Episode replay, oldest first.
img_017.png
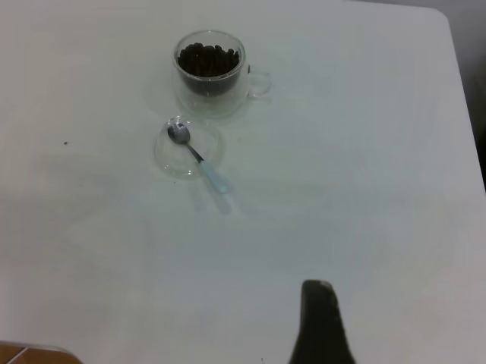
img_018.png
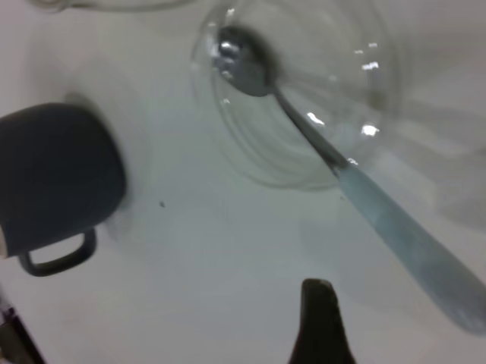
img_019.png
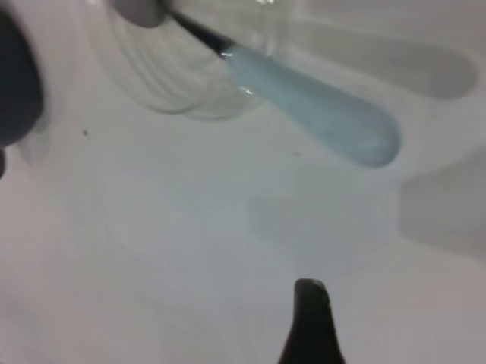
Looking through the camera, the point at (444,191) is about 14.9 cm away.
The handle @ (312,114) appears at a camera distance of 16.7 cm.
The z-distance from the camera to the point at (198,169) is 22.4 cm.
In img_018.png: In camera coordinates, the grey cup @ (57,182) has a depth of 28.4 cm.
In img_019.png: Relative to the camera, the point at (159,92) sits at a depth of 21.6 cm.
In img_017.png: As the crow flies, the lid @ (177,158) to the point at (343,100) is 23.2 cm.
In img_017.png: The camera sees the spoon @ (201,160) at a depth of 55.3 cm.
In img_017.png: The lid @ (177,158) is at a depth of 55.4 cm.
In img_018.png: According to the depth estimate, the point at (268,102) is 20.4 cm from the camera.
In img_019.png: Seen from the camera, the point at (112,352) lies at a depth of 40.0 cm.
